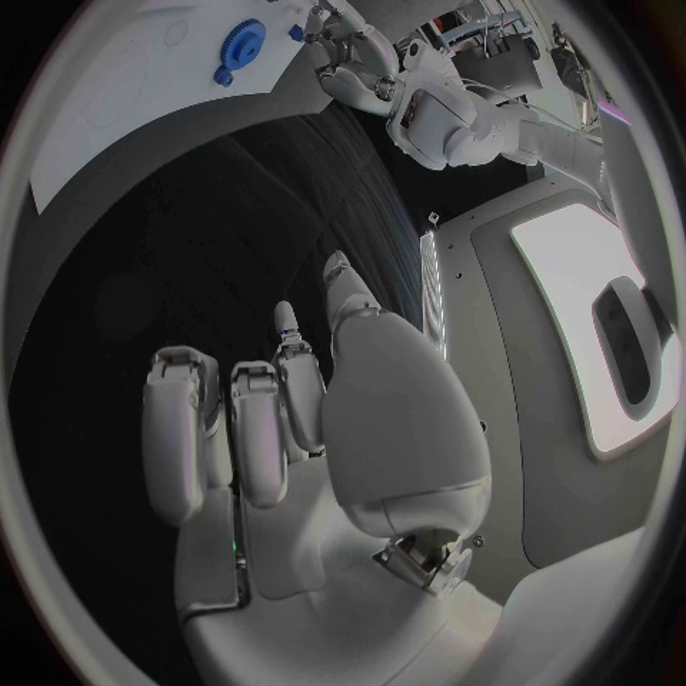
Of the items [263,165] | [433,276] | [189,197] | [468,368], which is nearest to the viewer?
[189,197]

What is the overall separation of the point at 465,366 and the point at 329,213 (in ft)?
4.590

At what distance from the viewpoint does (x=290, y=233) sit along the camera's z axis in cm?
71.9

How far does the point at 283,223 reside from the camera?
0.699 meters

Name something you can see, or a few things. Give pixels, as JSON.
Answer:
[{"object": "blue gear", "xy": [235, 50]}]

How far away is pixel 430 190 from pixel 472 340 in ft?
6.185

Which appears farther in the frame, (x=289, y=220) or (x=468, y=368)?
(x=468, y=368)

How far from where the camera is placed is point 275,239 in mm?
659

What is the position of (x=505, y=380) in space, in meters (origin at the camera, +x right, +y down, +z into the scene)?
(1.254, 0.231, 1.110)

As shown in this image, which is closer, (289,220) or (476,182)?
(289,220)

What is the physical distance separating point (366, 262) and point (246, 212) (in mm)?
757

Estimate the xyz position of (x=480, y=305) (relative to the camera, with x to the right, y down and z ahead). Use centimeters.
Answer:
(135.6, -28.4, 151.8)

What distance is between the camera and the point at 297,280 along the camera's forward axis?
0.713 m

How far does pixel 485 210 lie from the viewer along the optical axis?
1.928 m

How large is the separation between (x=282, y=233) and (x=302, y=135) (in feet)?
2.165

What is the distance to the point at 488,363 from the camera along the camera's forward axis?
4.149 ft

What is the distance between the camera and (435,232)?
2582 millimetres

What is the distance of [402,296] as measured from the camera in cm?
152.8
